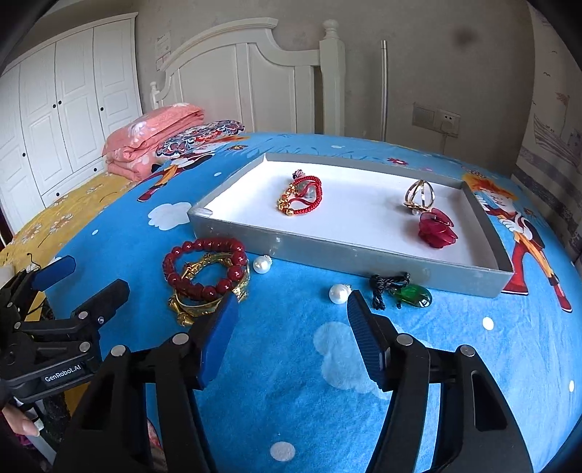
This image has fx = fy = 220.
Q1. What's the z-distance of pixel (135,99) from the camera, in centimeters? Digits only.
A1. 142.5

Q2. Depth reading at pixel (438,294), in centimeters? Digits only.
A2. 14.5

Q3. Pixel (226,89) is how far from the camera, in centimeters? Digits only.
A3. 92.3

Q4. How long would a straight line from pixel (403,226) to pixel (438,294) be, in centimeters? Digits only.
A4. 8.3

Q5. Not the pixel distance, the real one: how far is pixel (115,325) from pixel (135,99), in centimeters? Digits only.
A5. 235.1

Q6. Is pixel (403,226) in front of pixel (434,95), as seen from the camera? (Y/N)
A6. Y

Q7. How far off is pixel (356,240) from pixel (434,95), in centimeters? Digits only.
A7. 73.2

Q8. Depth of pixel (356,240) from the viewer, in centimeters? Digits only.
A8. 19.8

